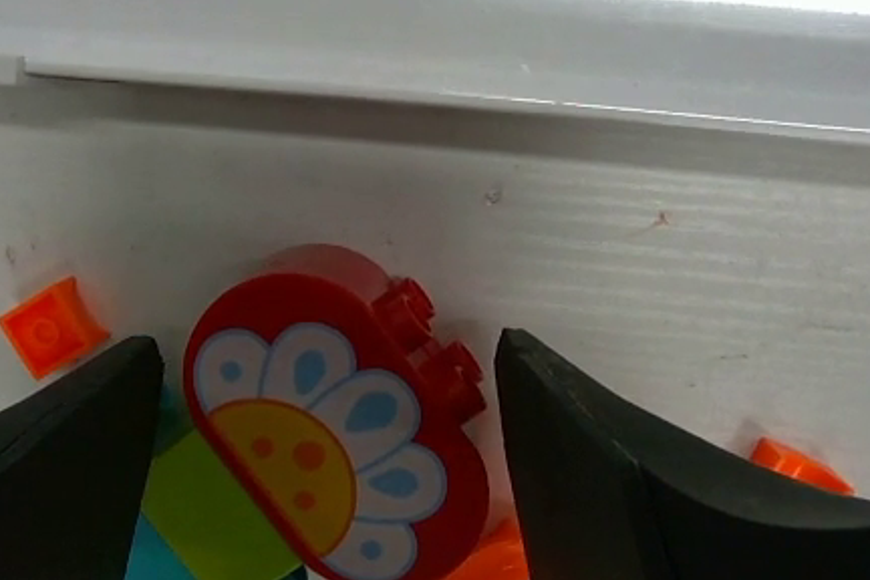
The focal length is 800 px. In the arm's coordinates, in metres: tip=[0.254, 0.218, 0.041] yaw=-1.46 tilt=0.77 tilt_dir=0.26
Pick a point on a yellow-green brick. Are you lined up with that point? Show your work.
Yellow-green brick: at (210, 526)
Where the gripper would land if lowered straight down: (326, 350)
Gap right in the image ≈ -0.019 m
Gap up in the image ≈ -0.030 m
Image right, in the arm's axes = (cos(yaw), sin(yaw)) = (cos(-1.46), sin(-1.46)) = (0.111, -0.994)
Image up, in the arm's axes = (-sin(yaw), cos(yaw)) = (0.994, 0.111)
Move = gap right · image right + gap up · image up = -0.019 · (0.111, -0.994) + (-0.030) · (0.994, 0.111) = (-0.032, 0.016) m
Target = tip + move = (0.254, 0.218) + (-0.032, 0.016) = (0.222, 0.234) m
Length of the move = √((-0.032)² + 0.016²) = 0.036 m
Lined up (within 0.02 m)? 0.036 ≥ 0.02, so no
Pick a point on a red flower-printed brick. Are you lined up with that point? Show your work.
Red flower-printed brick: at (341, 444)
Where the gripper would land if lowered straight down: (326, 350)
Gap right in the image ≈ 0.006 m
Gap up in the image ≈ -0.014 m
Image right, in the arm's axes = (cos(yaw), sin(yaw)) = (cos(-1.46), sin(-1.46)) = (0.111, -0.994)
Image up, in the arm's axes = (-sin(yaw), cos(yaw)) = (0.994, 0.111)
Move = gap right · image right + gap up · image up = 0.006 · (0.111, -0.994) + (-0.014) · (0.994, 0.111) = (-0.013, -0.008) m
Target = tip + move = (0.254, 0.218) + (-0.013, -0.008) = (0.241, 0.210) m
Length of the move = √((-0.013)² + (-0.008)²) = 0.015 m
Lined up (within 0.02 m)? 0.015 < 0.02, so yes
